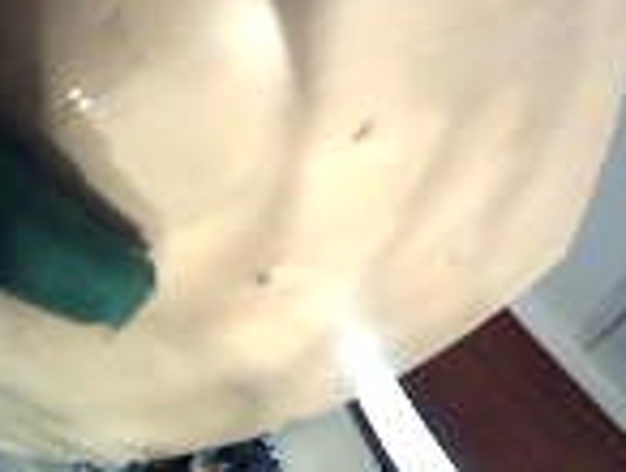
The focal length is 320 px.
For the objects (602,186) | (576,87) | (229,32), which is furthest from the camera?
(602,186)

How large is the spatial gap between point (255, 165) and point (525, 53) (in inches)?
4.24

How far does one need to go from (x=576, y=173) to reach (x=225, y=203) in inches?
9.11

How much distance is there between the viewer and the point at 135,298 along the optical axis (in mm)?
86

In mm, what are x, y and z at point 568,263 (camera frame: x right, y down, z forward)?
(881, 176, 979)

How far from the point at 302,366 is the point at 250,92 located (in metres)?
0.172

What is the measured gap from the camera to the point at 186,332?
139 millimetres

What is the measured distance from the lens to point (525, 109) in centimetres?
11.3

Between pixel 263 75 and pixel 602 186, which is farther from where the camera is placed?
pixel 602 186

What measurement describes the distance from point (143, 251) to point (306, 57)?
0.076m

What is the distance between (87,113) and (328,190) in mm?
72

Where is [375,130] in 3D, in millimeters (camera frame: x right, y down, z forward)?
(19, -31, 94)

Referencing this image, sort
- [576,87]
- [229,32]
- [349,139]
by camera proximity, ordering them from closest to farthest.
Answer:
[229,32]
[349,139]
[576,87]

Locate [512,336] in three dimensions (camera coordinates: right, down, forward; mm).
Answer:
(760, 464, 1198)

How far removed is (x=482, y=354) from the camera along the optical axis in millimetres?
1254

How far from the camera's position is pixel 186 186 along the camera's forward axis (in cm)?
8.8

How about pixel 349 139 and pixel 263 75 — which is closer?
pixel 263 75

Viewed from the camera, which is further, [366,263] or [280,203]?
[366,263]

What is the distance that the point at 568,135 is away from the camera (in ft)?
0.473

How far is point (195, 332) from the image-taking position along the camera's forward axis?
14.1 cm

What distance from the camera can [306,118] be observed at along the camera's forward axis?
0.083 metres

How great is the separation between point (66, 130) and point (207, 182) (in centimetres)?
3.9

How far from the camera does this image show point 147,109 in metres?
0.069
